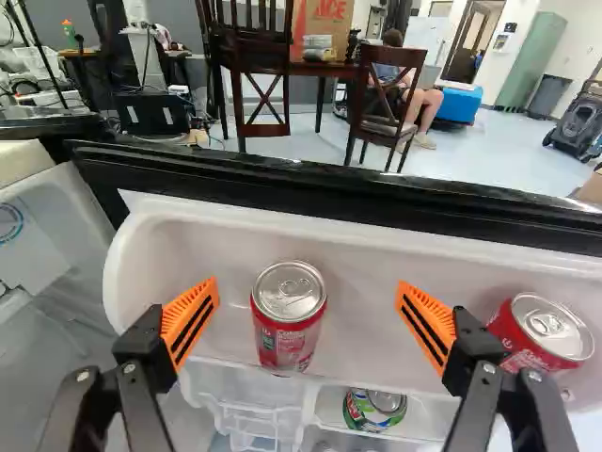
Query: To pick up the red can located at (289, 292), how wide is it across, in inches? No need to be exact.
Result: Probably around 2 in.
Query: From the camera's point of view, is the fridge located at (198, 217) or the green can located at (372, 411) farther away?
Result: It's the green can.
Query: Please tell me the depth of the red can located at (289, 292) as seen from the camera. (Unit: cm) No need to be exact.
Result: Roughly 16 cm.
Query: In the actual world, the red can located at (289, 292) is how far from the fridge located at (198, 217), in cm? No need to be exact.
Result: Best guess: 8 cm.
